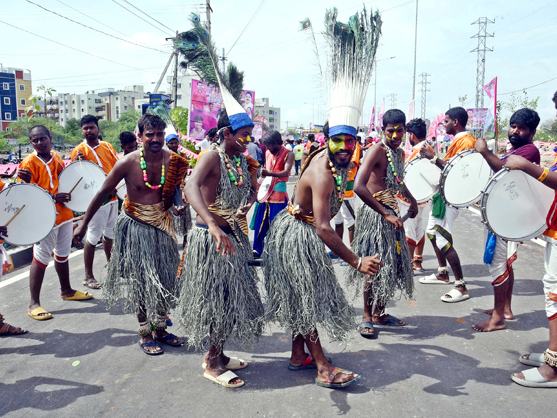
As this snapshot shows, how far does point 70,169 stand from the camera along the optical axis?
16.1 feet

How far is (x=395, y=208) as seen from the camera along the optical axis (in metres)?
4.19

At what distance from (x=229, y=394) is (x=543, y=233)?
2.59m

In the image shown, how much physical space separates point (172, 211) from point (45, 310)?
78.2 inches

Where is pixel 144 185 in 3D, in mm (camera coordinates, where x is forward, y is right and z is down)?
(3672, -1115, -192)

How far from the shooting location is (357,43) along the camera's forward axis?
3.13 meters

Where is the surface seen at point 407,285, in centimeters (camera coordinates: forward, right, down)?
(407, 119, 71)

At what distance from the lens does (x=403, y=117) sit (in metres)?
4.31

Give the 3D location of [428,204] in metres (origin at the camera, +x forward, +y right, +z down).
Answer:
(11.25, 3.84, -0.11)

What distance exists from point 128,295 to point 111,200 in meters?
2.24

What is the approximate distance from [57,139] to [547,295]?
214 feet

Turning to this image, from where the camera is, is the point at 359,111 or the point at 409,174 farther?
the point at 409,174

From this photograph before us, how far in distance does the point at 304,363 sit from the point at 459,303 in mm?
2325

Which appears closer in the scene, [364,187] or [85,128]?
[364,187]

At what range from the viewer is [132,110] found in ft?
253

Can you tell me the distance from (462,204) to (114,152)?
4.27 meters

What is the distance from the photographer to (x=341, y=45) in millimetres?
3177

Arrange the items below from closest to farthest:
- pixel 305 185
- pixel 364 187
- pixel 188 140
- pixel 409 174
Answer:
1. pixel 305 185
2. pixel 364 187
3. pixel 409 174
4. pixel 188 140

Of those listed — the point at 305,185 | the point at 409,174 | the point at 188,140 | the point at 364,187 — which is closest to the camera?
the point at 305,185

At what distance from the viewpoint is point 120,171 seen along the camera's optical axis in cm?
362

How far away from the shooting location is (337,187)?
120 inches

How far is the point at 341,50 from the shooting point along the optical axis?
3173 millimetres
